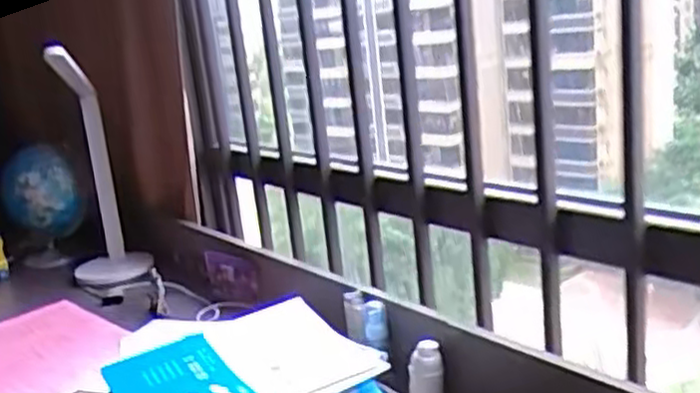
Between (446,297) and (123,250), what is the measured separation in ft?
2.881

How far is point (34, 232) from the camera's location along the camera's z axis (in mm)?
1999

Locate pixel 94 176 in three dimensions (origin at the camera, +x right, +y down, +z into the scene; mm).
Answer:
(-647, -52, 1891)

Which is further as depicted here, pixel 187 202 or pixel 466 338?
pixel 187 202

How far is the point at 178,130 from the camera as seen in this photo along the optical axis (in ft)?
6.182

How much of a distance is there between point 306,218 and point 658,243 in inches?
33.76

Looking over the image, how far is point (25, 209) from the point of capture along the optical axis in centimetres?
187.1

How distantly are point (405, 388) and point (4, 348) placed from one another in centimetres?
81.8

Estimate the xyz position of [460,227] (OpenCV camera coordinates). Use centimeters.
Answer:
(17.1, 4.9, 116.0)

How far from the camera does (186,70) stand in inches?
74.60

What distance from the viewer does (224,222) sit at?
1.893 meters

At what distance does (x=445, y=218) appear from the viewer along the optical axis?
3.803 feet

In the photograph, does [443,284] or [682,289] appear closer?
[682,289]

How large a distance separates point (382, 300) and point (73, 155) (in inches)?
46.13

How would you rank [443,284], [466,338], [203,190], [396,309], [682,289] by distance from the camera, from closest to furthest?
[682,289] < [466,338] < [396,309] < [443,284] < [203,190]

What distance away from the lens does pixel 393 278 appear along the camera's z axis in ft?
4.668

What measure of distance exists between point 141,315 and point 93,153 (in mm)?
572

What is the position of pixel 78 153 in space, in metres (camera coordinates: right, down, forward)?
(-0.698, -0.111, 1.921)

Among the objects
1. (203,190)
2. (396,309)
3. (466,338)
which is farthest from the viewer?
(203,190)

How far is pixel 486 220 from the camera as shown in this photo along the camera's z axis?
106.7cm

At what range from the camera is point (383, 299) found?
1.104m

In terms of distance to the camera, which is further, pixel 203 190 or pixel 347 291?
pixel 203 190

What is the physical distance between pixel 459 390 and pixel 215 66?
107.5 cm
